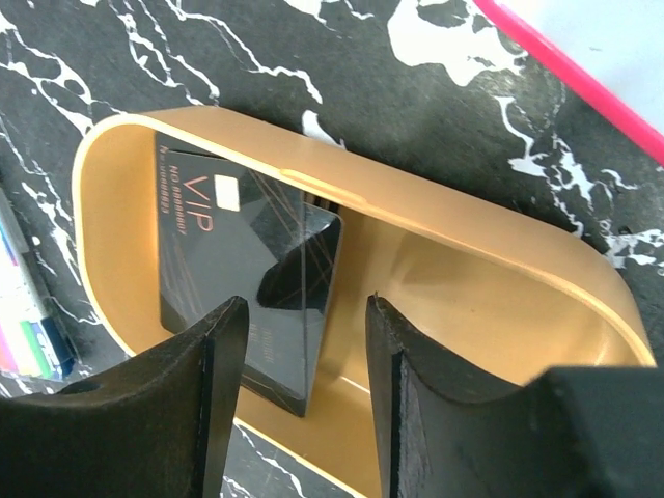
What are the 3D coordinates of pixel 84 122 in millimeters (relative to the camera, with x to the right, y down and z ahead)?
(-116, -59, 209)

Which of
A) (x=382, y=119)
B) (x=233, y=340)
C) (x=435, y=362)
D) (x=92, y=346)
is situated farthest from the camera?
(x=92, y=346)

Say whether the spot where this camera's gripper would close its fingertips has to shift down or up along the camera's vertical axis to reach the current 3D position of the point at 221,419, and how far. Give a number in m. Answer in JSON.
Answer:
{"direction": "down", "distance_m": 0.020}

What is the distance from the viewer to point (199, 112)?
0.15 m

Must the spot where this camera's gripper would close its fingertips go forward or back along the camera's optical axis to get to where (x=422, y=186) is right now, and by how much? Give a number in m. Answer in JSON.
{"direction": "back", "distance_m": 0.020}

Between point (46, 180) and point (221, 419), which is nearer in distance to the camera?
point (221, 419)

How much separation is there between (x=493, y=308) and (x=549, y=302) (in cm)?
1.7

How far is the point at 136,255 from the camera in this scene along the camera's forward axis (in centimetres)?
18.7

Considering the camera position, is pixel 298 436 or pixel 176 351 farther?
pixel 298 436

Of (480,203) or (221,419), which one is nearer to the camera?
(221,419)

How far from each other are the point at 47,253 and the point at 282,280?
0.638ft

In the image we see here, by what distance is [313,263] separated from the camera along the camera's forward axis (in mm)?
139

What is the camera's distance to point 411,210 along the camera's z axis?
11.2 cm

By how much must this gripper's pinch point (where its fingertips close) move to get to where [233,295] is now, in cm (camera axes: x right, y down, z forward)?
(-2.3, -0.4, -0.2)

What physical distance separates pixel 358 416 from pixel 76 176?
5.33 inches

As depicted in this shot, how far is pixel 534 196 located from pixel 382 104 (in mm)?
54

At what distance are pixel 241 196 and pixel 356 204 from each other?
0.147 feet

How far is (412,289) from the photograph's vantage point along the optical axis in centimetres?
15.8

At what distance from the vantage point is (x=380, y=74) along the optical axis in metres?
0.14

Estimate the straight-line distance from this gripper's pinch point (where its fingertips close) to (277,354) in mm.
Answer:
23

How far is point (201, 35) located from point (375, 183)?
0.09 metres

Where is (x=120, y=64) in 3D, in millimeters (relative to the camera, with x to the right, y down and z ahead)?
(-88, -77, 186)

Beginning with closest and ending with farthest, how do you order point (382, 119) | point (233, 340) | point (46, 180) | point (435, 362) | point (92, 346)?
point (435, 362) < point (233, 340) < point (382, 119) < point (46, 180) < point (92, 346)

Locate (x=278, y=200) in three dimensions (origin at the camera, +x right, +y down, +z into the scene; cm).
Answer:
(-1.6, -1.4, 13.4)

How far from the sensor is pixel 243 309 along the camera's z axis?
0.13 meters

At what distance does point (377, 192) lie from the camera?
0.12 m

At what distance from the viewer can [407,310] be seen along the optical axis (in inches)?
6.36
